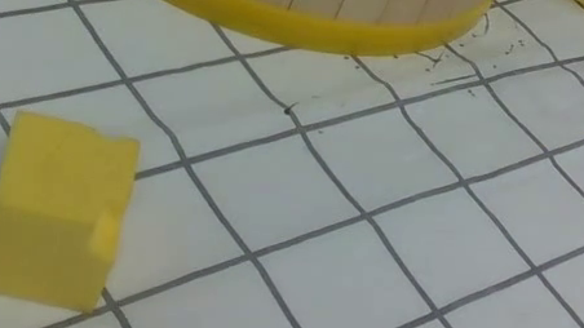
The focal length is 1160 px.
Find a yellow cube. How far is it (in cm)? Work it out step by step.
Pixel: (47, 252)
Edge pixels: (33, 299), (82, 126)
Size in pixels = √((82 - 33)² + (299 - 126)²) = 180 px
Real size ≈ 4.7 cm
Depth = focal length × real size / size in pixels = 1160 × 4.7 / 180 = 30.3 cm
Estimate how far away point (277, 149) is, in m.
0.389
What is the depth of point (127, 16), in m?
0.413
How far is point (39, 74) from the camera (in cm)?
37.6
